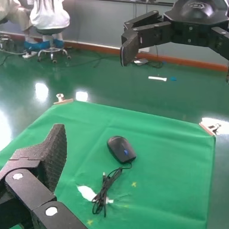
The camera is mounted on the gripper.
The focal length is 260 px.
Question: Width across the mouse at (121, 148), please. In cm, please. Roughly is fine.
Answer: 6 cm

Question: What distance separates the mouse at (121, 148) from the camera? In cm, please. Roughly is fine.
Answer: 75 cm

